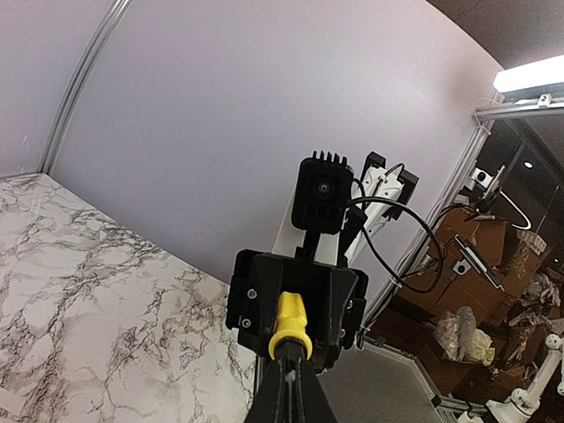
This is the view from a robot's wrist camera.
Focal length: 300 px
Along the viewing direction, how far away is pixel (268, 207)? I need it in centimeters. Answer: 71.7 centimeters
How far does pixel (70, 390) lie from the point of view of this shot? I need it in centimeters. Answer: 24.1 centimeters
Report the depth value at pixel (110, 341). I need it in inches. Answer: 13.8 inches
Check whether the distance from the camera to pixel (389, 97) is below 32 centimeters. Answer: nope
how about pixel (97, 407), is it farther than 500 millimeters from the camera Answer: nope
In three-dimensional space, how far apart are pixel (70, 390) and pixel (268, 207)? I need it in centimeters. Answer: 56.4 centimeters
